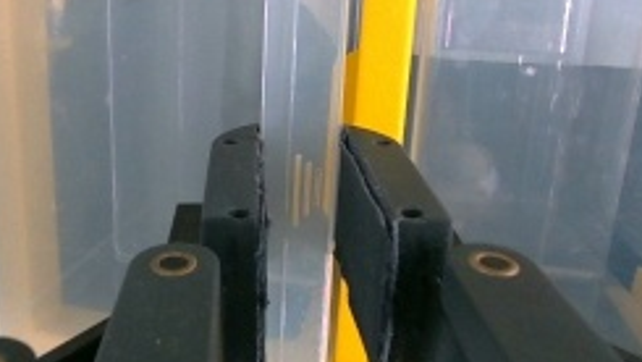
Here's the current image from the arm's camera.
### Need to know the nearer one: the spot at (328, 6) or the spot at (362, 87). Tell me briefly.
The spot at (328, 6) sits closer.

### From the spot at (305, 352), how far is the spot at (407, 195) (m)? Roughly is fine. Tell me briefly.
approx 0.03 m

### what depth is the spot at (407, 195) at
Measure in m. Roughly is fine. Tell me briefly.
0.08 m, roughly.

### Tell me how far into the scene the spot at (305, 352) sits, measured from the camera. Measure in m. Roughly is fine. Tell me briefly.
The spot at (305, 352) sits about 0.09 m away.

### please estimate depth for the spot at (488, 300)
Measure in m. Roughly is fine. Tell me briefly.
Maybe 0.07 m.

### Distance of the spot at (475, 358) from the lens (m)? Roughly is fine. Tell me briefly.
I'd estimate 0.07 m.

